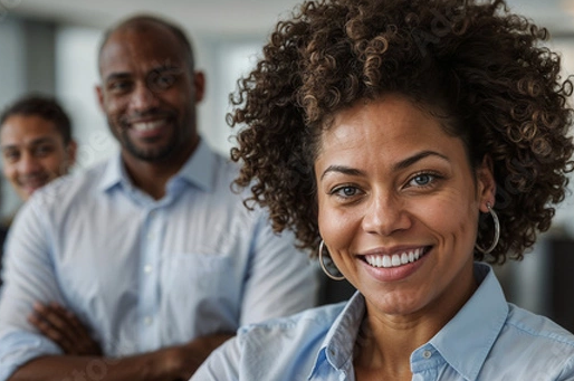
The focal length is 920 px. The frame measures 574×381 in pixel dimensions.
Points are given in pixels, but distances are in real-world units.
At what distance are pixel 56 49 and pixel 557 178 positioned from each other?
9568mm

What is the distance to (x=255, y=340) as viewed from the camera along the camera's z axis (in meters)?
1.63

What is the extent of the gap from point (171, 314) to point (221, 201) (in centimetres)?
32

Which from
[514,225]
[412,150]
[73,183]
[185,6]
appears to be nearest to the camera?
[412,150]

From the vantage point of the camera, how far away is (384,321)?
1588 mm

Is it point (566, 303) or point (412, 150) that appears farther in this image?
point (566, 303)

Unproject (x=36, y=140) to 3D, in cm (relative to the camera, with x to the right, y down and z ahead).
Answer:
(-96, -19, 355)

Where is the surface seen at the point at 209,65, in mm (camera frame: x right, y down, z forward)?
(-1062, -1712, 12661)

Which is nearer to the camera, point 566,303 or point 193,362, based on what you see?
point 193,362

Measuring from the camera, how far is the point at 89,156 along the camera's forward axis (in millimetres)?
11013

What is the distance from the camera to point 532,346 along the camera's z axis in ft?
4.66

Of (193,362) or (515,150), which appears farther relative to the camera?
(193,362)

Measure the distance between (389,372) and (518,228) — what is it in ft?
1.24

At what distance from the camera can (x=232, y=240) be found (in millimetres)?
2346

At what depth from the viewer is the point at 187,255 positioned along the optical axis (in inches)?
93.1

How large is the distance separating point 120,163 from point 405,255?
1.24 meters

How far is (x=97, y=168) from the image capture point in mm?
2597

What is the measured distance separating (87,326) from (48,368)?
0.64ft

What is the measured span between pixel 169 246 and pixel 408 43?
3.60 feet

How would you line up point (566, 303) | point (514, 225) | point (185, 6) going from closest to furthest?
point (514, 225) < point (566, 303) < point (185, 6)

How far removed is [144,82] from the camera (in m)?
2.51

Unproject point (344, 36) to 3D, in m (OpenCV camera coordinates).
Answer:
(0.10, -0.26, 1.57)

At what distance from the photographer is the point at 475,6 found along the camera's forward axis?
1.62 m
